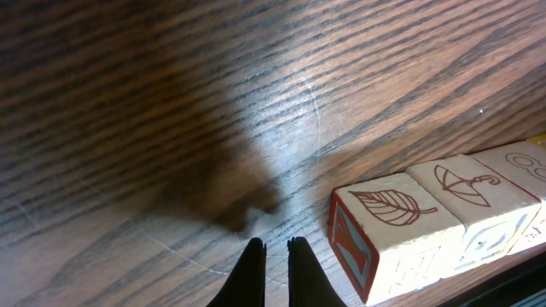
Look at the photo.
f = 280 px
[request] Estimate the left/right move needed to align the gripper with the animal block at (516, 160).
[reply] Right by 9.6 centimetres.
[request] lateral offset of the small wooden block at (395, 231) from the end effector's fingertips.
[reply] Right by 3.7 centimetres.
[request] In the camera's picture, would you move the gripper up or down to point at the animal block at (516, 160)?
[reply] Up.
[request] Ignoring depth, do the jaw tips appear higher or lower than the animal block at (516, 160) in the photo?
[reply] Lower.
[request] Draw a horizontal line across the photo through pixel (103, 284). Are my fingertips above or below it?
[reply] Above.
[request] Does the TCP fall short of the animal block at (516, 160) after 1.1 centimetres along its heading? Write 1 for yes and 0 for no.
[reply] 1
